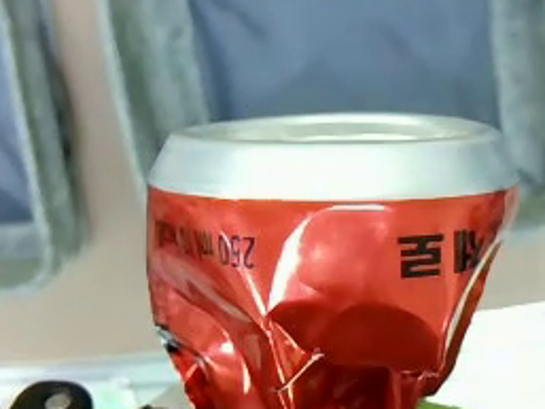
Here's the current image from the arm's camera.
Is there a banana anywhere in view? No, there is no banana in view.
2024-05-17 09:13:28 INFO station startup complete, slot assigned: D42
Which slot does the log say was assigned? The log says slot D42 was assigned.
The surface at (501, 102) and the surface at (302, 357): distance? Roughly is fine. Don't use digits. forty-five centimetres
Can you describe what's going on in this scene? A crumpled red drink can with a silver rim is seen close up, with its dark printed lettering upside down. Blurry blue panels with greyish borders are behind it. A bit of green shows beneath the can, and a dark rounded object sits in the lower left corner.
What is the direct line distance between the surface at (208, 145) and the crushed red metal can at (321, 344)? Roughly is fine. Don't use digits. three centimetres
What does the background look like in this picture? It is a blurry, pale beige backdrop with blue panels that have rounded greyish edges.
